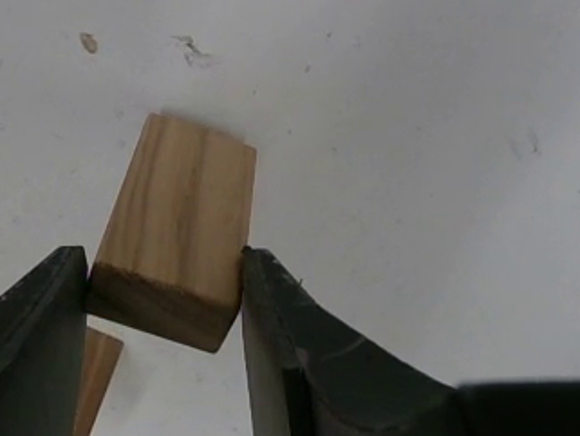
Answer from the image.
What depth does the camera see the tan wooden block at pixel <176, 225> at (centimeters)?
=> It's about 14.7 centimeters away.
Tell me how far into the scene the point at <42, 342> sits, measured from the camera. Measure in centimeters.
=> Somewhere near 10.0 centimeters.
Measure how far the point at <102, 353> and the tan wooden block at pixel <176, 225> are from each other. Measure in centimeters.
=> Estimated: 9.3 centimeters.
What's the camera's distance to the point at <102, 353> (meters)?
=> It's roughly 0.223 meters from the lens.
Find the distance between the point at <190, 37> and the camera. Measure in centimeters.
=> 17.4 centimeters, roughly.
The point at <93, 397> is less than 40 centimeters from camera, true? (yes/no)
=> yes
